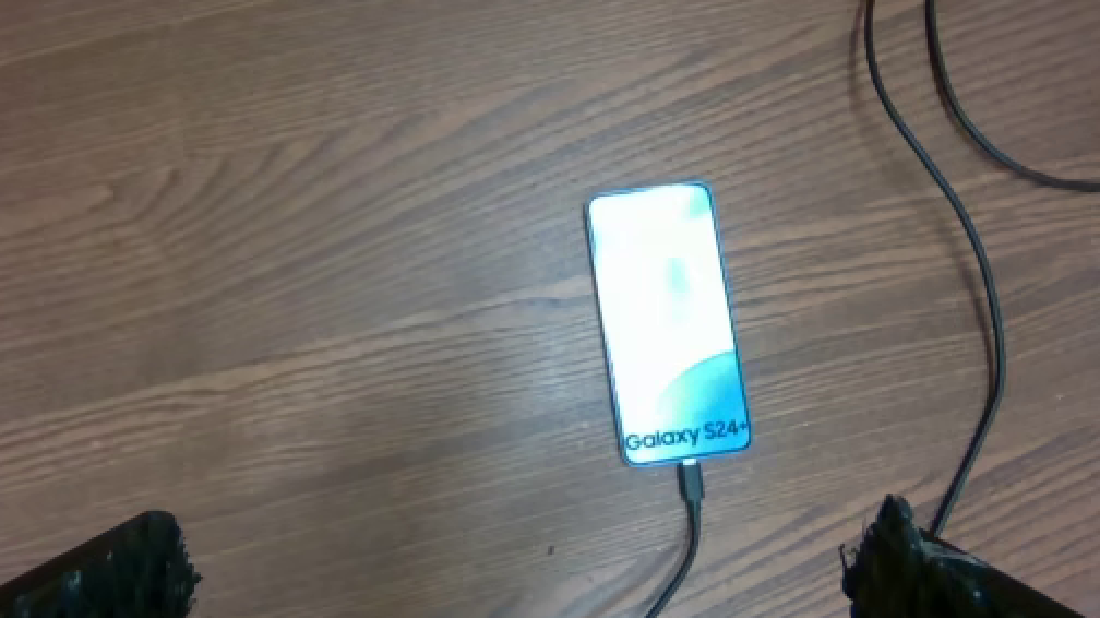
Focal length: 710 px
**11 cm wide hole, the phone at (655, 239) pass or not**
Yep

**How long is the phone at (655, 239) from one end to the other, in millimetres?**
155 mm

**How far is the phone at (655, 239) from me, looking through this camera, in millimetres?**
413 mm

